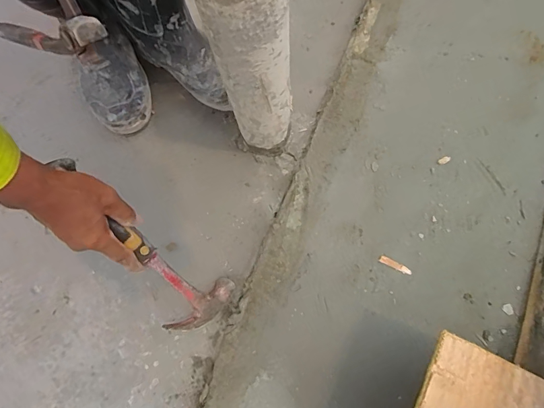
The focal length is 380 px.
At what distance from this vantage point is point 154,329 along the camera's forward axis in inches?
21.53

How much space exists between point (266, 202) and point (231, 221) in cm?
5.9

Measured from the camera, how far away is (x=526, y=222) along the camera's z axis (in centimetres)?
54.6

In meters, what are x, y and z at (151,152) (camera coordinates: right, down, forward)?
(-0.189, -0.081, 0.604)

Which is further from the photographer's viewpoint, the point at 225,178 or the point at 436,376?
the point at 225,178

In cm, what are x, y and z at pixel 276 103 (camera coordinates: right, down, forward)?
(0.5, -11.5, 43.2)

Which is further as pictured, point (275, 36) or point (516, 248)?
point (516, 248)

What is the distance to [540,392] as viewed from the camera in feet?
1.358

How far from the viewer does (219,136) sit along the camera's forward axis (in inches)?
23.93

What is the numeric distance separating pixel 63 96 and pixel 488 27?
2.342ft

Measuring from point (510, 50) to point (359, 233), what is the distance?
1.342 ft

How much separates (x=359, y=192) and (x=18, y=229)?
20.05 inches

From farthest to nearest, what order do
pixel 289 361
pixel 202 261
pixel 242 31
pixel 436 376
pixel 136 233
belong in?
1. pixel 202 261
2. pixel 289 361
3. pixel 136 233
4. pixel 436 376
5. pixel 242 31

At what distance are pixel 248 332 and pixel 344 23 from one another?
527 mm

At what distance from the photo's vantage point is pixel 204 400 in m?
0.505

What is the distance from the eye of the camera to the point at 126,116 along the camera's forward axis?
0.565m

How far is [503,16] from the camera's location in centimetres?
63.7

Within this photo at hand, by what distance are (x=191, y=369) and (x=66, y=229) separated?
0.264 meters

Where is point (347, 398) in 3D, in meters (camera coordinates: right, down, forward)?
(0.101, 0.262, 0.505)

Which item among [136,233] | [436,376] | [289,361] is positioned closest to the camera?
[436,376]

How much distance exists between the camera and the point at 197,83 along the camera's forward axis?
0.564 metres

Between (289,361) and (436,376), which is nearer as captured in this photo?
(436,376)

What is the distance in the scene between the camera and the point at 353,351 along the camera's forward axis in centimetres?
51.8
